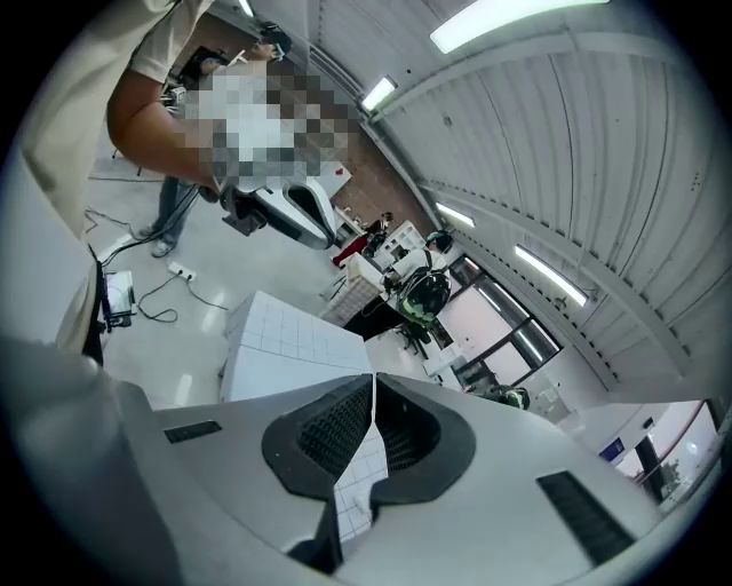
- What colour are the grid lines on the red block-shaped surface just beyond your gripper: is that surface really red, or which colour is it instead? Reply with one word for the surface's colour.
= White
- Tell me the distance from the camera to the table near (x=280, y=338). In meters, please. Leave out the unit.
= 0.55
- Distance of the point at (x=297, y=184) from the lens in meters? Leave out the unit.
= 0.19
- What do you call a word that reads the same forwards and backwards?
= It's called a palindrome.
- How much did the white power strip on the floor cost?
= Can't tell from the photo.
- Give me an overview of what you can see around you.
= I see a large indoor workspace with a pale floor, a corrugated curved ceiling and long bright lights. Several people are around the room, some wearing caps, and one has a black and green backpack-like item on their back. Cables run across the floor, and a white surface marked with a grid of lines is just beyond my gripper.
